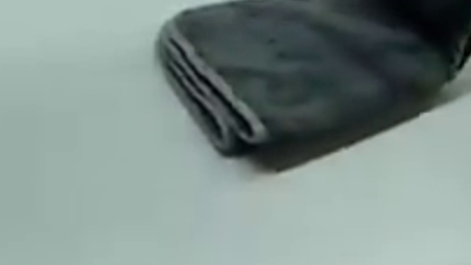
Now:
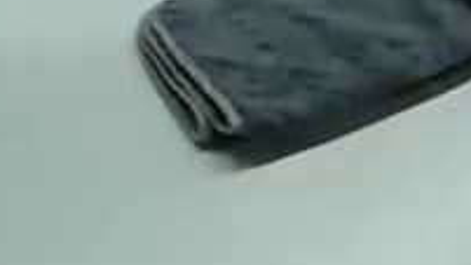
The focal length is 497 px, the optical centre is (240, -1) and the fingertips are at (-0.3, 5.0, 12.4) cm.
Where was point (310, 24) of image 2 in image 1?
[327, 32]
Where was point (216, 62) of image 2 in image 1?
[237, 70]
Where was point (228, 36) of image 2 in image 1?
[247, 45]
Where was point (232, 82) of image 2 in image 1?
[253, 91]
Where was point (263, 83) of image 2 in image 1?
[283, 91]
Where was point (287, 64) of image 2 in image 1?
[305, 72]
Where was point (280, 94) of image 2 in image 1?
[299, 102]
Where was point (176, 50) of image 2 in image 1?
[197, 59]
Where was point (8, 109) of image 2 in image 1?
[28, 116]
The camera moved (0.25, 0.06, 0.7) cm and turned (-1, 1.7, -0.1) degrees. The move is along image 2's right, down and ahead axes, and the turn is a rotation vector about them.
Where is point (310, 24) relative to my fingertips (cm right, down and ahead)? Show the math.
Same point in image 1: (327, 32)
Lens distortion: small
With the camera's turn undone = (327, 32) rotated by (1, -1.7, 0.1) degrees = (312, 23)
Shift in x = 312 − 310 = 2 px, too small to triangulate
Depth ≈ 38.0 cm
Right of the camera = (x − centre x) × depth ÷ focal length = (310 − 240) × 38.0 ÷ 497 = 5.4 cm
Down from the camera = (y − centre y) × depth ÷ focal length = (24 − (-1)) × 38.0 ÷ 497 = 1.9 cm
From the fingertips = (right, down, depth) − fingertips = (5.4, 1.9, 38.0) − (-0.3, 5.0, 12.4) = (5.7, -3.1, 25.6) cm
Would the fingertips close on that exact spot? no
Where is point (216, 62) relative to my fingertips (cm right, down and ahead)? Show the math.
Same point in image 1: (237, 70)
Lens distortion: small
With the camera's turn undone = (237, 70) rotated by (1, -1.7, 0.1) degrees = (222, 61)
Shift in x = 222 − 216 = 6 px, too small to triangulate
Depth ≈ 32.1 cm
Right of the camera = (x − centre x) × depth ÷ focal length = (216 − 240) × 32.1 ÷ 497 = -1.6 cm
Down from the camera = (y − centre y) × depth ÷ focal length = (62 − (-1)) × 32.1 ÷ 497 = 4.1 cm
From the fingertips = (right, down, depth) − fingertips = (-1.6, 4.1, 32.1) − (-0.3, 5.0, 12.4) = (-1.3, -0.9, 19.7) cm
Would the fingertips close on that exact spot? no
